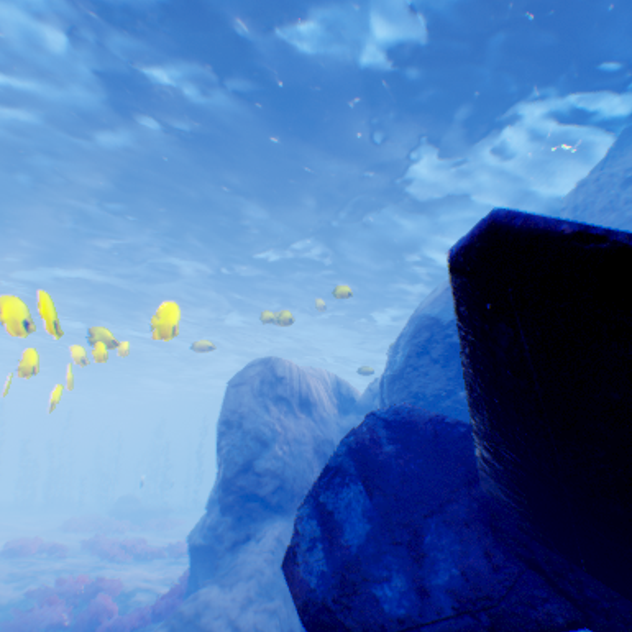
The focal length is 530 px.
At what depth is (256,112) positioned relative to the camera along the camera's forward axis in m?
14.0

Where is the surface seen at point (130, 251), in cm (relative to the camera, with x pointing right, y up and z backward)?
(-804, 270, -2308)

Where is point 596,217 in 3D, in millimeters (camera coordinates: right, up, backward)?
(6692, 2307, -12605)

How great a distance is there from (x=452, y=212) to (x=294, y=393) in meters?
9.66

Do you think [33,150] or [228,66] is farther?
[33,150]

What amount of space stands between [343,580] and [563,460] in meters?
1.91

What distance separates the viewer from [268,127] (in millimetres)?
14552

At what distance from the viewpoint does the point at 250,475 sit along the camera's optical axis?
11.2 m

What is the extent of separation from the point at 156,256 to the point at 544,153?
16.0 meters

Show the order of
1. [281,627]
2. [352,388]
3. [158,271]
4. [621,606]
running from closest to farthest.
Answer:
1. [621,606]
2. [281,627]
3. [352,388]
4. [158,271]

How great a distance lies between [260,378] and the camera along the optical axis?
487 inches

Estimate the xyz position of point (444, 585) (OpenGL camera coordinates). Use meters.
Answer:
(0.81, -1.70, -3.20)

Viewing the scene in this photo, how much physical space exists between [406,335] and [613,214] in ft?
18.1

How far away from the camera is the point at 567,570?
9.81ft

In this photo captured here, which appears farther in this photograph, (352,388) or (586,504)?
(352,388)

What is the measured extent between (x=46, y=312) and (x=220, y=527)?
1002 centimetres

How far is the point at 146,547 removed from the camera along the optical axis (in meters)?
22.0

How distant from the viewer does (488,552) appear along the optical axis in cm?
326

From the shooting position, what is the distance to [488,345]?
1967 millimetres

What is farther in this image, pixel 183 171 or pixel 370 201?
pixel 370 201

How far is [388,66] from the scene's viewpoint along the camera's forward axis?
12308 millimetres

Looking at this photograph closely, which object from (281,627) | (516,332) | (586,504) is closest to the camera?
(516,332)

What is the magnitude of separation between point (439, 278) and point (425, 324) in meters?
13.9
